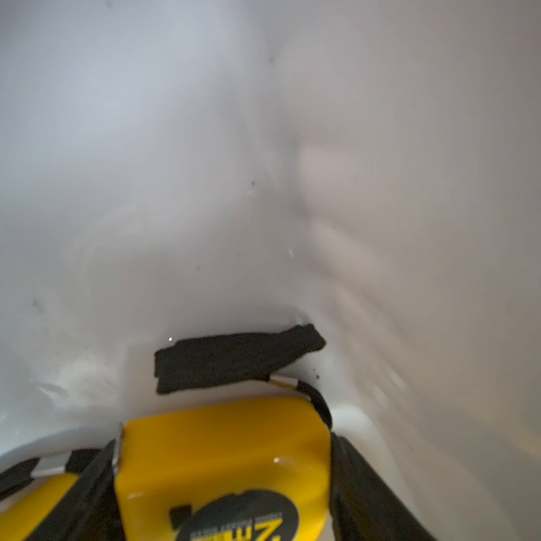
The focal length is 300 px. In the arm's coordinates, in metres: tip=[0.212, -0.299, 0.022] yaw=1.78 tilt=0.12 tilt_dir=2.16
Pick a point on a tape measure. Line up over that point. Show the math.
Tape measure: at (223, 462)
Spot straight below the gripper: (229, 454)
Error right in the image ≈ -0.003 m
Error up in the image ≈ 0.013 m, ignoring height (the point only appears below the landing spot because of the viewpoint)
Image right, in the arm's axes = (cos(yaw), sin(yaw)) = (cos(1.78), sin(1.78)) = (-0.208, 0.978)
Image up, in the arm's axes = (-sin(yaw), cos(yaw)) = (-0.978, -0.208)
Move = error right * image right + error up * image up = -0.003 * (-0.208, 0.978) + 0.013 * (-0.978, -0.208) = (-0.012, -0.006) m
Goal = tip + move = (0.212, -0.299) + (-0.012, -0.006) = (0.200, -0.305) m
Length of the move = sqrt((-0.012)^2 + (-0.006)^2) = 0.013 m
Lined up before the move (within 0.02 m)? 0.013 < 0.02, so yes
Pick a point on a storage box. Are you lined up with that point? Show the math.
Storage box: at (130, 188)
Spot straight below the gripper: (229, 454)
Error right in the image ≈ -0.022 m
Error up in the image ≈ 0.075 m
Image right, in the arm's axes = (cos(yaw), sin(yaw)) = (cos(1.78), sin(1.78)) = (-0.208, 0.978)
Image up, in the arm's axes = (-sin(yaw), cos(yaw)) = (-0.978, -0.208)
Move = error right * image right + error up * image up = -0.022 * (-0.208, 0.978) + 0.075 * (-0.978, -0.208) = (-0.069, -0.037) m
Goal = tip + move = (0.212, -0.299) + (-0.069, -0.037) = (0.143, -0.336) m
Length of the move = sqrt((-0.069)^2 + (-0.037)^2) = 0.078 m
Lined up (within 0.02 m)? 0.078 >= 0.02, so no
